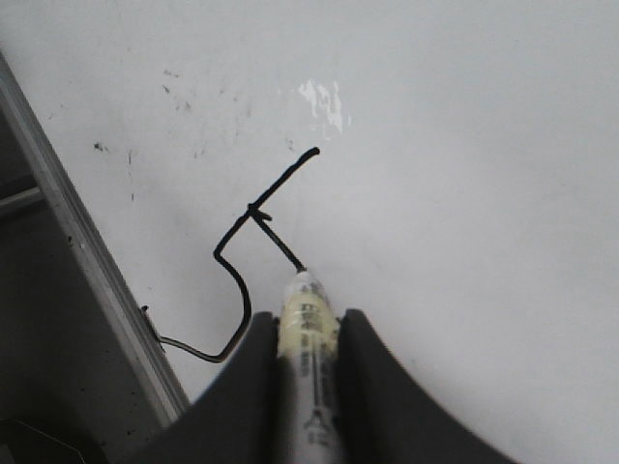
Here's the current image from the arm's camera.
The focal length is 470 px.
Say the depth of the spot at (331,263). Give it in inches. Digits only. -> 7.7
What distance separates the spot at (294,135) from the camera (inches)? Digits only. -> 8.1
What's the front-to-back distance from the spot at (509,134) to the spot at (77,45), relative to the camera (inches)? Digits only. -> 4.6
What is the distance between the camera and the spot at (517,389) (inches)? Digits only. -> 6.2
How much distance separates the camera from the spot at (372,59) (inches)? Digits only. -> 7.5
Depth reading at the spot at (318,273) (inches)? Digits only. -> 7.8
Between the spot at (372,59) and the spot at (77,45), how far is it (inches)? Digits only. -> 7.5
